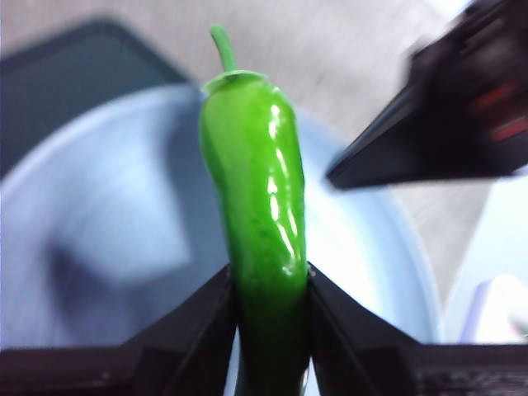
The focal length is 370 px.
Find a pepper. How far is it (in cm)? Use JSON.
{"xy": [258, 215], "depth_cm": 10.7}
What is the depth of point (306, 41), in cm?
48.9
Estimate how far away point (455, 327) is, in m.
0.361
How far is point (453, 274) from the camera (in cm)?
38.7
